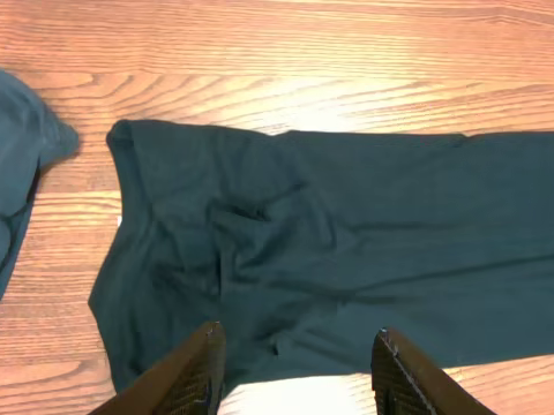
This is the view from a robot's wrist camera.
Input: What's the distance to pixel column 536, row 303 from the camera position (inches)?
Output: 16.6 in
Input: Looking at this photo, what's the depth of pixel column 498, row 160 (inches)?
Output: 17.1 in
Input: the depth at pixel column 472, row 331 (inches)?
Output: 16.1 in
Input: Give the depth of pixel column 151, row 148 relative to the camera. [inches]
Output: 15.4 in
Input: How far is pixel column 483, row 226 from me, looking through this camera (inches)?
Output: 16.7 in
Input: Is pixel column 144, row 45 in excess of 10 in from the lens? (Y/N)
Output: Y
